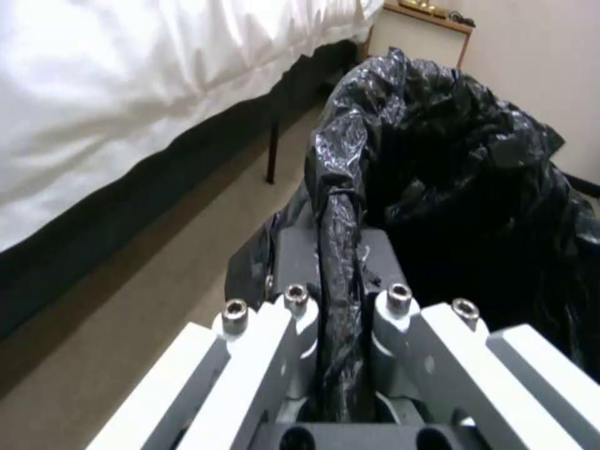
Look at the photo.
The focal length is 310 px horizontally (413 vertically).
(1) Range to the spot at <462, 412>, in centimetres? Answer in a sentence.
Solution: It's about 7 centimetres away.
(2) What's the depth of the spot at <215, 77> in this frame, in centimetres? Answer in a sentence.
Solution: I'd estimate 45 centimetres.
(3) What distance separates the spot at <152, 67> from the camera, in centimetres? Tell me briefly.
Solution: About 34 centimetres from the camera.
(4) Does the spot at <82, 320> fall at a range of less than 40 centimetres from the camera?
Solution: No.
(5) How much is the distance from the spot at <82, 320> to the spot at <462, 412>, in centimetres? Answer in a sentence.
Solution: I get 68 centimetres.
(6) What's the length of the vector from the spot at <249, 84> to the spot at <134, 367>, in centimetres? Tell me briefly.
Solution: approx 43 centimetres
